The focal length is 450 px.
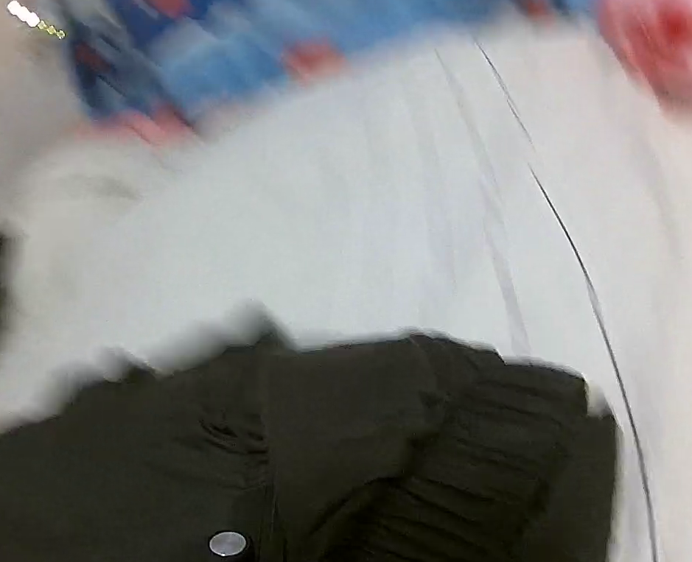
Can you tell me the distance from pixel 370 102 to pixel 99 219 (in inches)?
19.05

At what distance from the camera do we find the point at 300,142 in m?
0.651

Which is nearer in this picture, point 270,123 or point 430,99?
point 430,99

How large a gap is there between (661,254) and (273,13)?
671mm

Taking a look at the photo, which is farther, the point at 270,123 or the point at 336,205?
the point at 270,123

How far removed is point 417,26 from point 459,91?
0.719ft

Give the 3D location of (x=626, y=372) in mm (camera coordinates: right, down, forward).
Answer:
(178, 50, 243)

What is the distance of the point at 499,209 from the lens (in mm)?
400

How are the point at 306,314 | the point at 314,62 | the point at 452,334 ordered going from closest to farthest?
the point at 452,334
the point at 306,314
the point at 314,62

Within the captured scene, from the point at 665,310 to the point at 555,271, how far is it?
9.3 centimetres

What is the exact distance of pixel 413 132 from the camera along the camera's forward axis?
536 mm

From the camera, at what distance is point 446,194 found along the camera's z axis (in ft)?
1.465

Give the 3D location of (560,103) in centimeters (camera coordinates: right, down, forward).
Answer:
(24.7, -20.8, 45.4)

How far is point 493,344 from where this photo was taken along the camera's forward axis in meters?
0.301

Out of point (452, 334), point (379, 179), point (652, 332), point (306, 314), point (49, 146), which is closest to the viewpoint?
point (652, 332)

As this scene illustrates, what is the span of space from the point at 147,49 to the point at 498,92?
0.591 m

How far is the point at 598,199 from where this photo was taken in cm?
35.2

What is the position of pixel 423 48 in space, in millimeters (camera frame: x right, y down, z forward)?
(135, -391, 687)

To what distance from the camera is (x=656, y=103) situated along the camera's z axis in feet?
1.281

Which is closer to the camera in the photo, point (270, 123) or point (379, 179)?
point (379, 179)

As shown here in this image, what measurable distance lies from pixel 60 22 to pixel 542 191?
921 mm

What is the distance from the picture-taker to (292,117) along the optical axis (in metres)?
0.730

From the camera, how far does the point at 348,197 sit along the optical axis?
0.510m
